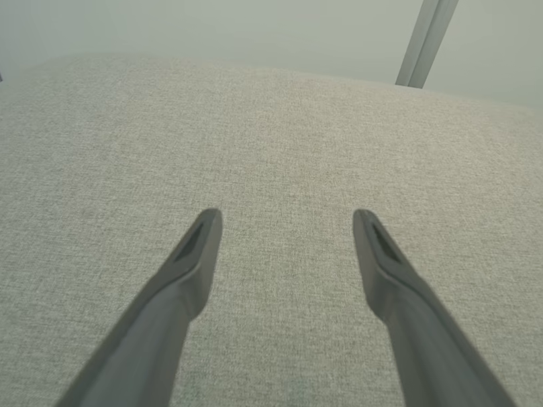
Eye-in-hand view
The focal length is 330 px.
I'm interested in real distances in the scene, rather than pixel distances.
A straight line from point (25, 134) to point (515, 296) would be 35.6 centimetres long.
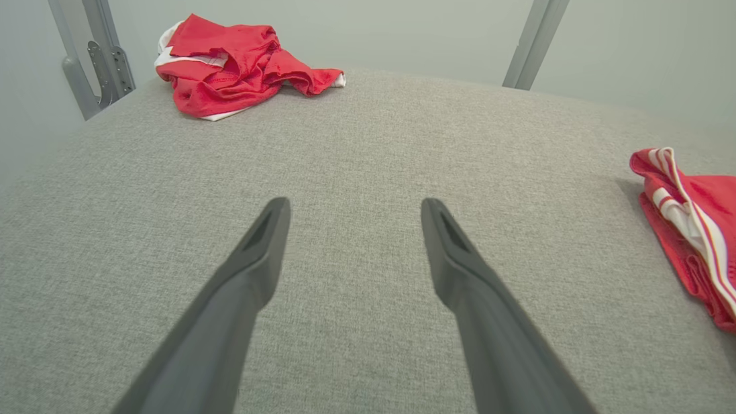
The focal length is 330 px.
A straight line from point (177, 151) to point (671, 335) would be 35.1 centimetres long.
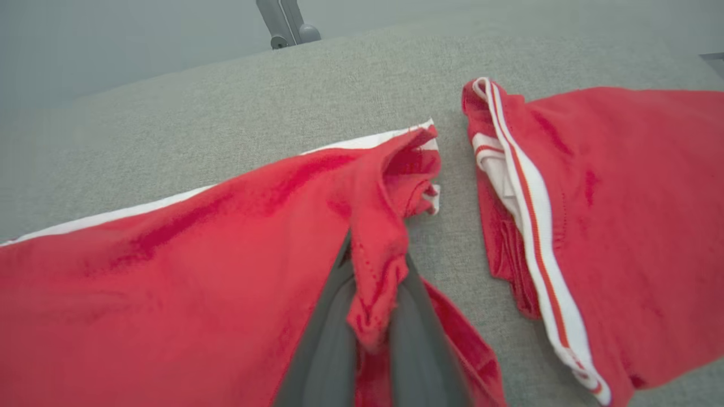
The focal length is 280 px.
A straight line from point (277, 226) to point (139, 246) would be 8.6 centimetres long.
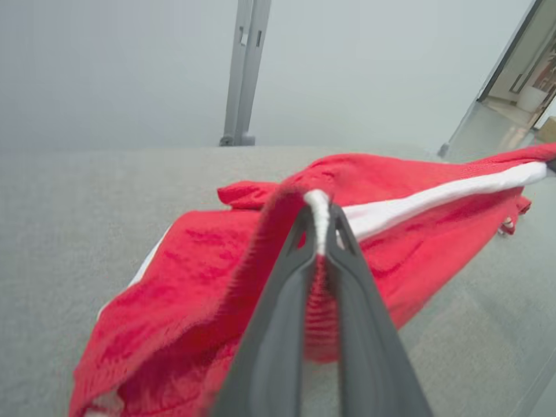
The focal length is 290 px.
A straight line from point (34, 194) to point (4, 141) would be 40.7 centimetres long.
